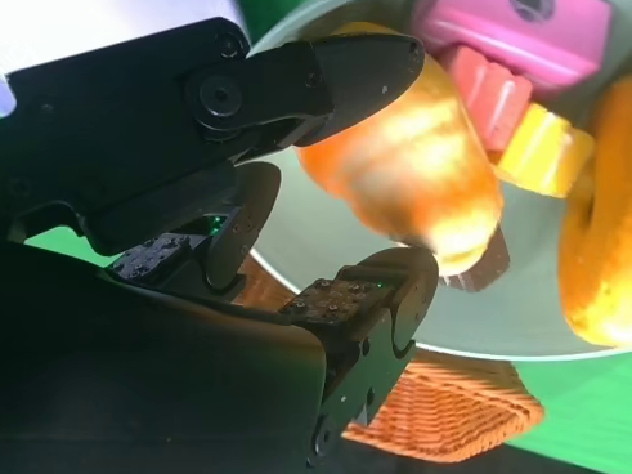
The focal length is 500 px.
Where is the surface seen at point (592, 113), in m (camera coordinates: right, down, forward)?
(0.108, -0.048, 0.189)

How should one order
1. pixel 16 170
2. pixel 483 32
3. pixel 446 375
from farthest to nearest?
pixel 446 375, pixel 483 32, pixel 16 170

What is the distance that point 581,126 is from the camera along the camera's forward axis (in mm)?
194

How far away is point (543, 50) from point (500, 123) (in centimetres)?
2.8

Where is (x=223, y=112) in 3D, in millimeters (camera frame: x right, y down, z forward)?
(-15, -20, 80)

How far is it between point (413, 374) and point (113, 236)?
0.854 ft

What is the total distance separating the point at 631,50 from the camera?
0.172 meters

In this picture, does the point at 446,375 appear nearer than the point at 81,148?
No

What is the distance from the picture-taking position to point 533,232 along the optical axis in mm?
241

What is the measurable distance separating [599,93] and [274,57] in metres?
0.155

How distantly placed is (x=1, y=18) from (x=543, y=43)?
0.288 m

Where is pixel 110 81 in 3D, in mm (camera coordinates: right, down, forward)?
(-30, -23, 74)

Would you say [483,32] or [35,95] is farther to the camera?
[483,32]

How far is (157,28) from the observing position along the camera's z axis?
0.261m

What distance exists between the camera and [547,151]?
180 millimetres

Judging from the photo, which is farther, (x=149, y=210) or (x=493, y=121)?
(x=493, y=121)

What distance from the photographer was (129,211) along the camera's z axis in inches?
2.95

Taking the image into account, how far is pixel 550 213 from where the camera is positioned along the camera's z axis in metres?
0.231

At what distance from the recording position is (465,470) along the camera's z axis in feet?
2.915

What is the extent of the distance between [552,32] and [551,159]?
44mm

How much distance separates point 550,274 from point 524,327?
0.095 feet

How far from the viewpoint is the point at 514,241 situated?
24.6cm

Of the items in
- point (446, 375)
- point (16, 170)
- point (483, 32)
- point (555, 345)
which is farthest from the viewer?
point (446, 375)
